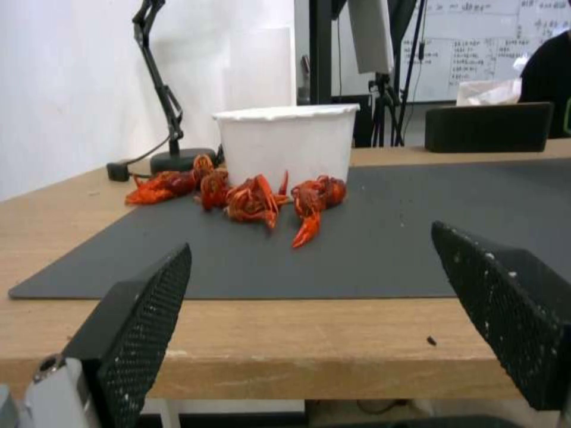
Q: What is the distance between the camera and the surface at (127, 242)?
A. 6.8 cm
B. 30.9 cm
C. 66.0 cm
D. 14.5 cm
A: B.
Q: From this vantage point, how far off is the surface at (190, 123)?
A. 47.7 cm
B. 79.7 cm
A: B.
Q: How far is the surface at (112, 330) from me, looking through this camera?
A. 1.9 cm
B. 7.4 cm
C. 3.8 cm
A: B.
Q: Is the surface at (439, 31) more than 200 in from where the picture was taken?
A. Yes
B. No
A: B.
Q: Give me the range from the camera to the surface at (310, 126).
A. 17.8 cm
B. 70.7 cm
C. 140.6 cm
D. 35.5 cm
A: D.
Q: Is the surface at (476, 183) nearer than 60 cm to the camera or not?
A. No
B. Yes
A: B.
